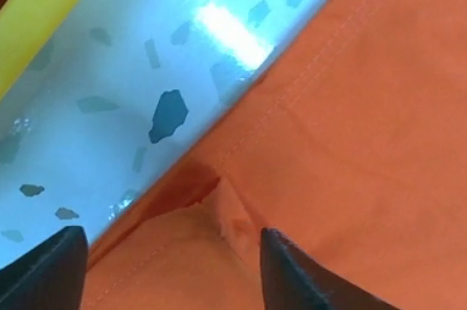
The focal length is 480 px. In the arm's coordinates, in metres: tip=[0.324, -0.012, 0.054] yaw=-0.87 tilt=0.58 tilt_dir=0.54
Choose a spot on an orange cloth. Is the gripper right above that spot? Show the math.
Orange cloth: at (405, 143)
Where the gripper would land: (163, 191)
Error right in the picture ~ 0.100 m
Error up in the picture ~ 0.018 m
Picture right, in the arm's axes = (cos(yaw), sin(yaw)) = (cos(-0.87), sin(-0.87)) = (0.645, -0.764)
Picture up, in the arm's axes = (-sin(yaw), cos(yaw)) = (0.764, 0.645)
Move = error right * picture right + error up * picture up = 0.100 * (0.645, -0.764) + 0.018 * (0.764, 0.645) = (0.078, -0.065) m
New position = tip + move = (0.324, -0.012) + (0.078, -0.065) = (0.402, -0.077) m
Length of the move = sqrt(0.078**2 + (-0.065)**2) = 0.102 m
Lined up (within 0.02 m)? 0.102 >= 0.02, so no
